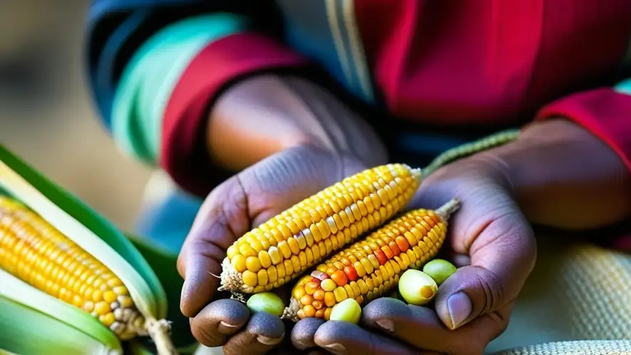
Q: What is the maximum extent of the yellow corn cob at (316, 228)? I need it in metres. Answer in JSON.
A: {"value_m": 0.120}
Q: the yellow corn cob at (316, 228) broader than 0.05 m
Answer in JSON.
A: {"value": false}
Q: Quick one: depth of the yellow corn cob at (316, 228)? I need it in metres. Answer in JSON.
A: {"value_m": 0.616}
